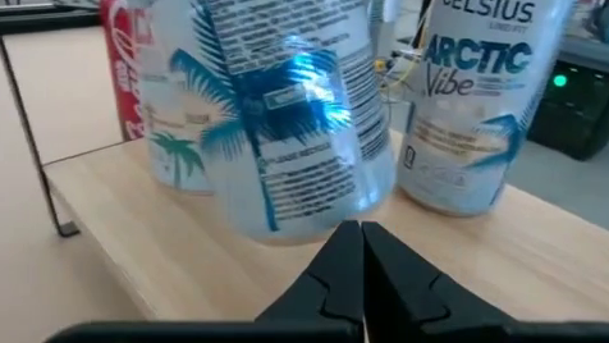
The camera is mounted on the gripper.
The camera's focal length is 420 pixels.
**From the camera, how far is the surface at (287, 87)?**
108mm

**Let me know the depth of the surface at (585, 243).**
193mm

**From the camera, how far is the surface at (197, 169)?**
198mm

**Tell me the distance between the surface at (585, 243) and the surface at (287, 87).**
173mm

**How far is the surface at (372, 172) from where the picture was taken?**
121mm

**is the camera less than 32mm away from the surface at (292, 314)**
nope

